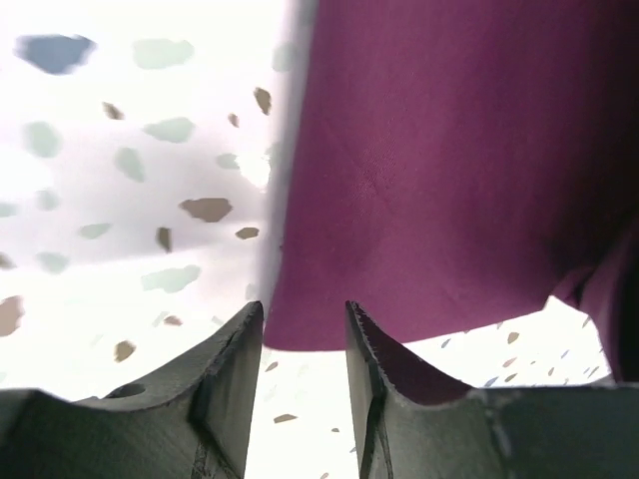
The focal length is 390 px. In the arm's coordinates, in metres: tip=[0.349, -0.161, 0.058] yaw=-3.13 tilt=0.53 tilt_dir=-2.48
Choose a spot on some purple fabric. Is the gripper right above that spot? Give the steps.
Purple fabric: at (464, 187)
Going straight down, the gripper lands at: (263, 245)
Error right in the image ≈ 0.101 m
Error up in the image ≈ 0.022 m
Image right, in the arm's axes = (cos(yaw), sin(yaw)) = (cos(-3.13), sin(-3.13)) = (-1.000, -0.012)
Image up, in the arm's axes = (-sin(yaw), cos(yaw)) = (0.012, -1.000)
Move = error right × image right + error up × image up = 0.101 × (-1.000, -0.012) + 0.022 × (0.012, -1.000) = (-0.101, -0.023) m
New position = tip + move = (0.349, -0.161) + (-0.101, -0.023) = (0.248, -0.184) m
Length of the move = √((-0.101)² + (-0.023)²) = 0.104 m
Lined up (within 0.02 m)? 0.104 ≥ 0.02, so no
